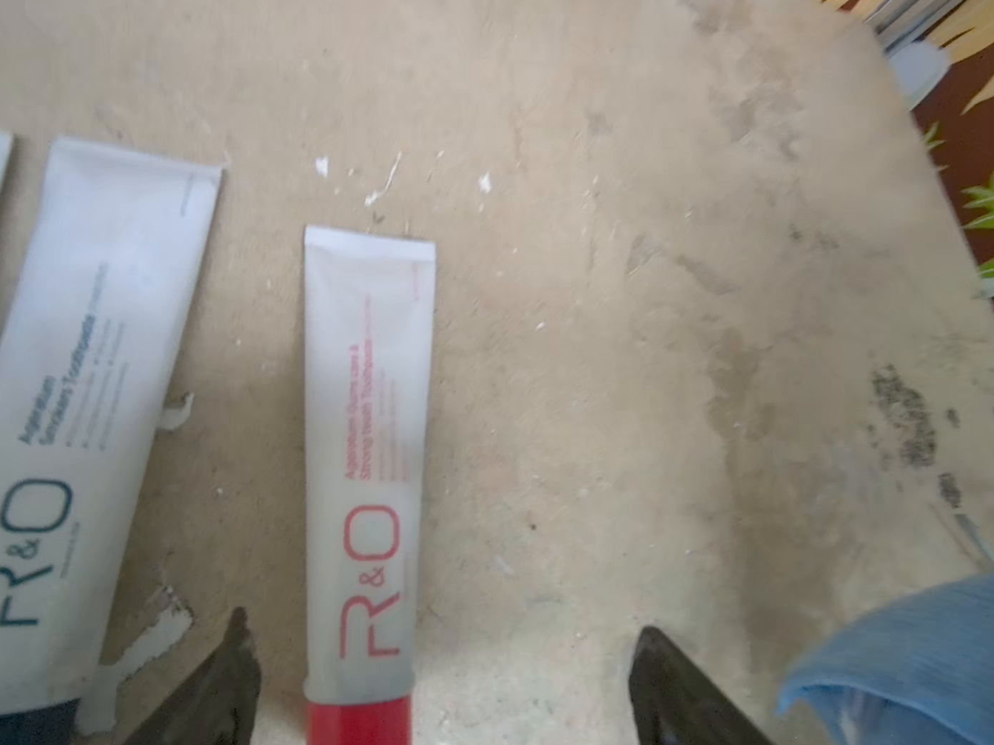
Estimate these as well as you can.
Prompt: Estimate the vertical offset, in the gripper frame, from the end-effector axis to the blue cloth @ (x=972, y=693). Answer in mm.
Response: Down 20 mm.

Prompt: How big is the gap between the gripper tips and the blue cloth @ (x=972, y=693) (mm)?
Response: About 122 mm.

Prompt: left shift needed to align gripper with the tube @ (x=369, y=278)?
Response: yes

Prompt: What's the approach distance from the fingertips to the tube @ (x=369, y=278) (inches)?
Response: Roughly 4.3 in.

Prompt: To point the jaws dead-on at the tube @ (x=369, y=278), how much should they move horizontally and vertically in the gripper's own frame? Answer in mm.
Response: Left 30 mm and up 43 mm.

